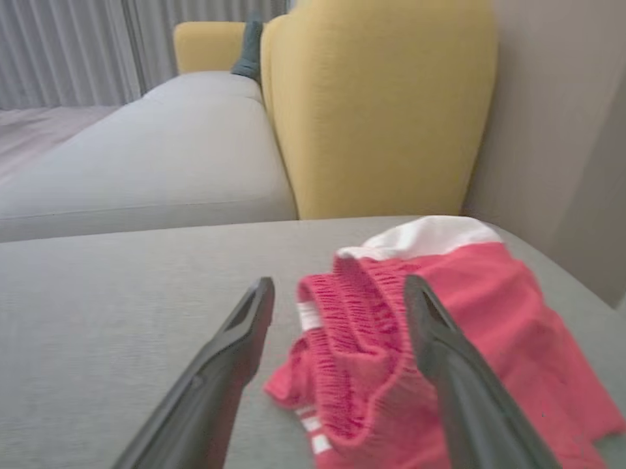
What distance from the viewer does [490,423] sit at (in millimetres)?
56

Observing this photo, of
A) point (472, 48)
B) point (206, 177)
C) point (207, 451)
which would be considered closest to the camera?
point (207, 451)

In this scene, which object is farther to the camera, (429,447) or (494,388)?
(429,447)

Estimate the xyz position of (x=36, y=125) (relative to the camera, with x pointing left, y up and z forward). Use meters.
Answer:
(2.129, 0.840, 2.597)

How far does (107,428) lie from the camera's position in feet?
0.608

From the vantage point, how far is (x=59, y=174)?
0.620 m

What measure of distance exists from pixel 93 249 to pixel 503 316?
40.4 centimetres

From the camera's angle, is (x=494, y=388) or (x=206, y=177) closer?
(x=494, y=388)

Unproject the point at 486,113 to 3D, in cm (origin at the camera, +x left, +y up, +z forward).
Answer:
(-28.2, 19.8, 51.8)

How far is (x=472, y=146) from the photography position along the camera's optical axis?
541mm

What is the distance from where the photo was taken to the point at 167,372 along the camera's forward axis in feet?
0.715

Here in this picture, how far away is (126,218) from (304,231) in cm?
33.6

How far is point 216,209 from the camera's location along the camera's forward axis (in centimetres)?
58.6

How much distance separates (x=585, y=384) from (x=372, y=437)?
15.6cm

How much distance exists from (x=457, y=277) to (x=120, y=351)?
0.774ft

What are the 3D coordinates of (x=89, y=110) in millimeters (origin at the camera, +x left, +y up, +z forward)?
(2041, 1134, 3109)

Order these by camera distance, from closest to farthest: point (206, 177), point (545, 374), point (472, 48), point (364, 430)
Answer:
point (364, 430)
point (545, 374)
point (472, 48)
point (206, 177)

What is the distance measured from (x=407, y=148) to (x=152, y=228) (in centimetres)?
44.8

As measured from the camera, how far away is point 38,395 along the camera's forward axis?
20.2cm

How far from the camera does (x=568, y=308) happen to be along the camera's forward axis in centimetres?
28.9

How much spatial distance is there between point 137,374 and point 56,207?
475mm

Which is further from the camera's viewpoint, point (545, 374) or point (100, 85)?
point (100, 85)

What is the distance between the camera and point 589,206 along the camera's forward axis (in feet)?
1.325
